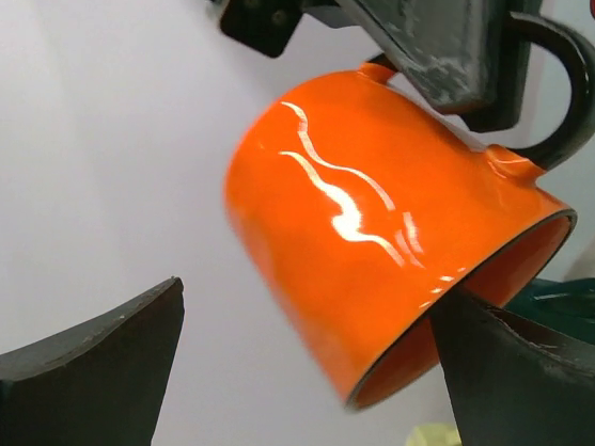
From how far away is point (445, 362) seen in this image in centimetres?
12.8

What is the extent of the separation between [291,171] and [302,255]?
0.025 meters

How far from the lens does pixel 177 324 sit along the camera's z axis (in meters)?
0.143

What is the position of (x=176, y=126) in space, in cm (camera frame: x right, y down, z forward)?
(-14.6, -11.7, 51.3)

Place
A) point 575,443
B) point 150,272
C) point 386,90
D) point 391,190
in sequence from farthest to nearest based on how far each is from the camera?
1. point 150,272
2. point 386,90
3. point 391,190
4. point 575,443

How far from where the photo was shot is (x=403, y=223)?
0.344 feet

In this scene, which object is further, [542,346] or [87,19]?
[87,19]

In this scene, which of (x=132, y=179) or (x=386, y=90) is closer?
(x=386, y=90)

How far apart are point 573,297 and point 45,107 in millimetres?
595

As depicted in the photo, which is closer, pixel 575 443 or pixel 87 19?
pixel 575 443

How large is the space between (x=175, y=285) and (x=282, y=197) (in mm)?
49

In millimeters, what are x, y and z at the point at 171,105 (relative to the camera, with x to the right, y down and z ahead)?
(-152, -143, 514)

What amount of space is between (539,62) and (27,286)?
0.716 meters

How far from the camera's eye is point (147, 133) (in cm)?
51.0

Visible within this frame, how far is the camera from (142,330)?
0.371 feet

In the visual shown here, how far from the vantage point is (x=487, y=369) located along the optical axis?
0.098 meters

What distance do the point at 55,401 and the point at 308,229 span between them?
0.070m

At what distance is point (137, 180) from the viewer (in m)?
0.507

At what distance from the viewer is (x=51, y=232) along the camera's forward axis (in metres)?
0.499

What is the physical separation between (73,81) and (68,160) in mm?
95

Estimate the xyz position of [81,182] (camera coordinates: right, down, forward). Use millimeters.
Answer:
(-256, -47, 504)

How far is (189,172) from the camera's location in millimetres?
511

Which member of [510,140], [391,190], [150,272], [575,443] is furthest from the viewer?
[510,140]
